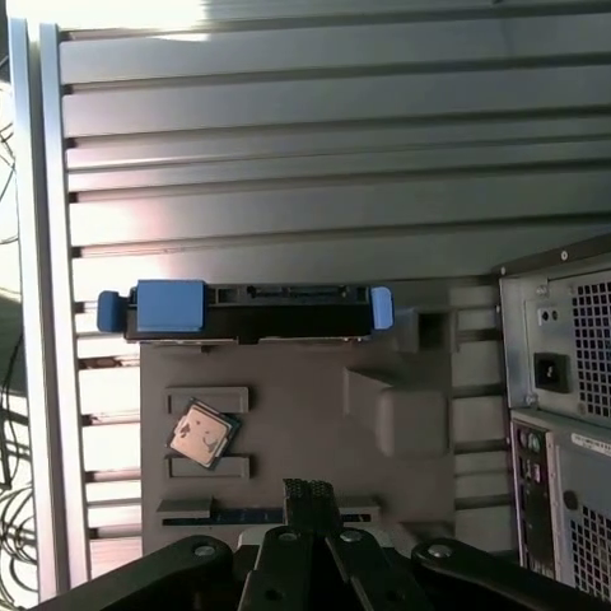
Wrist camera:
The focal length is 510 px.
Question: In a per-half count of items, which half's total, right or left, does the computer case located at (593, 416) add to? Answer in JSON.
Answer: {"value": "right"}

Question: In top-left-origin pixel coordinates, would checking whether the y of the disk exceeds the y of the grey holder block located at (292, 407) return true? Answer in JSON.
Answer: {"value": "no"}

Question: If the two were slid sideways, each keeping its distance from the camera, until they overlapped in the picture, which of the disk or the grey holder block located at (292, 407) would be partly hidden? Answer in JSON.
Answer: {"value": "the grey holder block"}

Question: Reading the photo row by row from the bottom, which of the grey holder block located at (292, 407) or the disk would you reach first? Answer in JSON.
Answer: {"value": "the grey holder block"}

